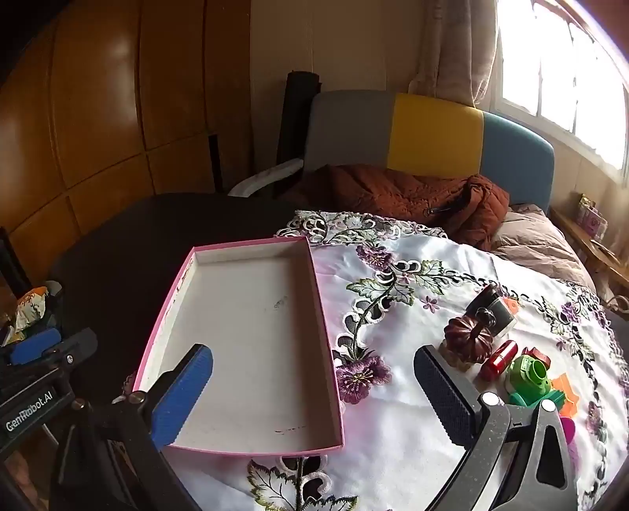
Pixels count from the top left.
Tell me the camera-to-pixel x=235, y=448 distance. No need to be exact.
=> 0.16 metres
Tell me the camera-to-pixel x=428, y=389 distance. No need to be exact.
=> 0.09 metres
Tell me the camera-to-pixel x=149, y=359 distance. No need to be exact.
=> 0.20 metres
